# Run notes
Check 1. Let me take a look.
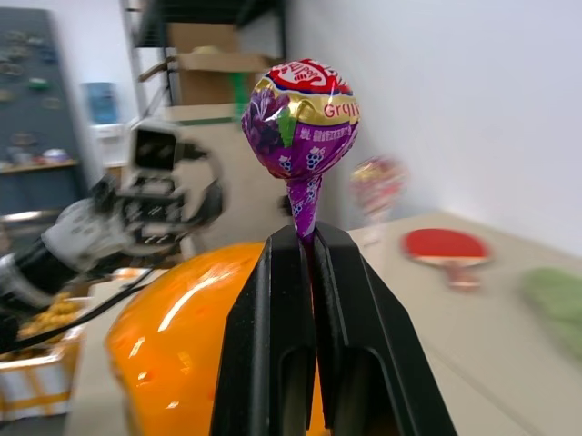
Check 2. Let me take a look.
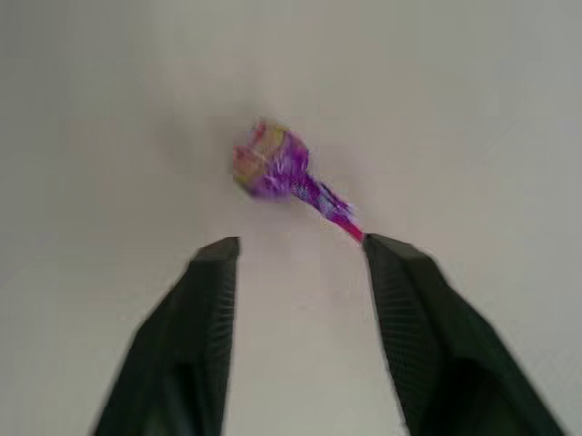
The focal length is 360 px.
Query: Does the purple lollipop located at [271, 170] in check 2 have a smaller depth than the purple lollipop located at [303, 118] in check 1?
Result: Nope.
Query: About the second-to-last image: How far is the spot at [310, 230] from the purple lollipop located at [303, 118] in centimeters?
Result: 2.8 centimetres.
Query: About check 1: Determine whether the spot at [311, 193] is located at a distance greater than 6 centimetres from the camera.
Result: Yep.
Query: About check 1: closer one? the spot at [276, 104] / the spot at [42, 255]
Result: The spot at [276, 104].
